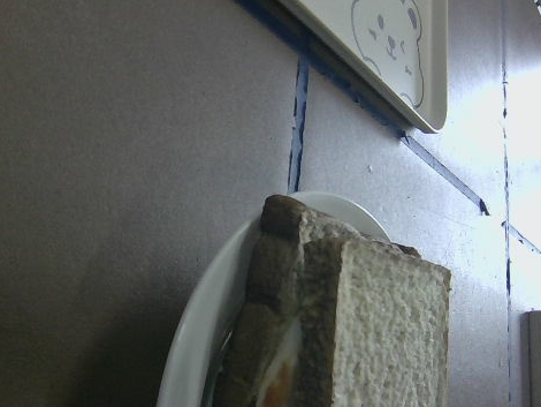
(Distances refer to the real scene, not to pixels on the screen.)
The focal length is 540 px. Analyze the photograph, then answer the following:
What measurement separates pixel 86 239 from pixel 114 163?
1.15 inches

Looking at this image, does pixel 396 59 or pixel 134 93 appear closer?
pixel 134 93

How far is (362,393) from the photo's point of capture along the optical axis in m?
0.18

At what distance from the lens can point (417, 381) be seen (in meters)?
0.22

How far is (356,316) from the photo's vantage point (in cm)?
18.1

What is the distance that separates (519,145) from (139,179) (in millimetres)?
588

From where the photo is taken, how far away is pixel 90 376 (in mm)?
169

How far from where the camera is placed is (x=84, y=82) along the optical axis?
0.18 m

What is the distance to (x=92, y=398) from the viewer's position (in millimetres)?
168

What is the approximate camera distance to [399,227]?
1.208 ft

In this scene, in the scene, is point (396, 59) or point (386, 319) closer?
point (386, 319)

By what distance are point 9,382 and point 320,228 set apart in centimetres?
11.0

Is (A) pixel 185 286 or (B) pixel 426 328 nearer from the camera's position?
(A) pixel 185 286

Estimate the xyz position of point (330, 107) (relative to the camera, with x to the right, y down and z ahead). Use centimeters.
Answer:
(3.4, -5.4, 31.0)

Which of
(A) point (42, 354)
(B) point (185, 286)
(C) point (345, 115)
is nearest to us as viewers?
(A) point (42, 354)

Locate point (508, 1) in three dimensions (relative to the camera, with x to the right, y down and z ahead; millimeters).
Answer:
(293, -248, 678)

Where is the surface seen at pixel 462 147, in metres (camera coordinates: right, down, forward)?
(0.173, -0.051, 0.490)

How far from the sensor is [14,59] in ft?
0.53

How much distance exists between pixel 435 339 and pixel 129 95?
162mm

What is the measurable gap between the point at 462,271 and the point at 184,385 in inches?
13.91

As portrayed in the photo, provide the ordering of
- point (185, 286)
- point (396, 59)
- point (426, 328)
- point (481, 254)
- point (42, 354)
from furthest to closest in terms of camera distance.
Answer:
point (481, 254), point (396, 59), point (426, 328), point (185, 286), point (42, 354)

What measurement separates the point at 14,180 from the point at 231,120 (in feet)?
0.34

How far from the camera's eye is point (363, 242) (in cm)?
18.6
